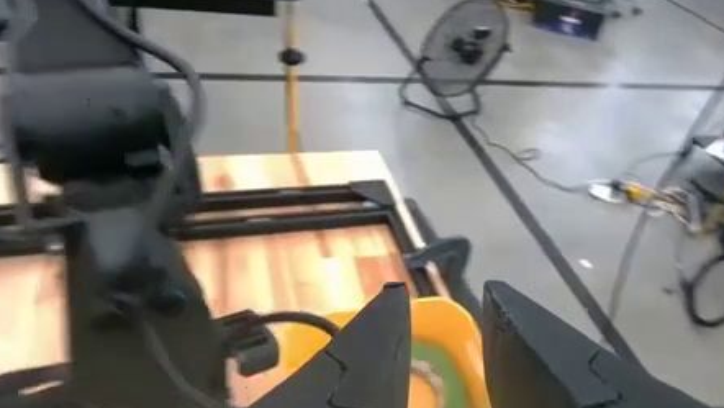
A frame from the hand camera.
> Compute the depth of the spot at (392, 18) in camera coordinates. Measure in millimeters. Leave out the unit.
3844
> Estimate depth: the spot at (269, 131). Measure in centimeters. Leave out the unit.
250
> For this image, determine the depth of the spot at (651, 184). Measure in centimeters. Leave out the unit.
259
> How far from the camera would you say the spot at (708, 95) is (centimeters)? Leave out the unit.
359
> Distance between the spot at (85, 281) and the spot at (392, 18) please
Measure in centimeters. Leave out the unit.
387
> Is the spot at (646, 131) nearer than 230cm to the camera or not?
no
